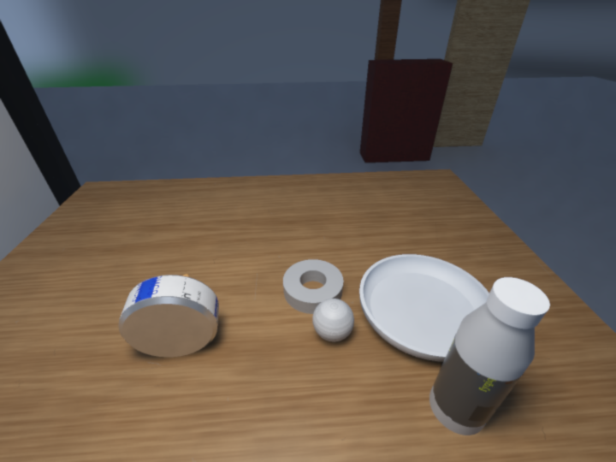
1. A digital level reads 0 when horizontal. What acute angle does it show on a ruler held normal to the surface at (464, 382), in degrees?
0°
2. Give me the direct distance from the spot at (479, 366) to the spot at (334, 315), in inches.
5 inches
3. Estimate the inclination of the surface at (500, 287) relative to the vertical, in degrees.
90°
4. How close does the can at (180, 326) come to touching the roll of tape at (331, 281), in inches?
3 inches
